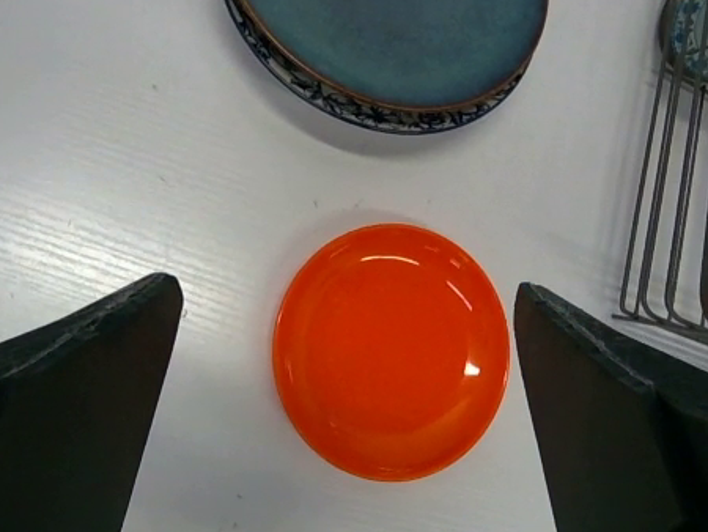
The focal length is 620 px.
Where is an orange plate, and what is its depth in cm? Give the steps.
Location: (390, 336)
Opposite edges: (391, 225), (391, 480)
Size in pixels = 480 − 225 = 255 px
Physical size ≈ 15.0 cm
Distance from the camera = focal length × physical size ÷ size in pixels = 620 × 15.0 ÷ 255 = 36.5 cm
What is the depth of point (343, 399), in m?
0.362
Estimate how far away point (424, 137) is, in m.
0.412
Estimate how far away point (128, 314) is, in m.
0.121
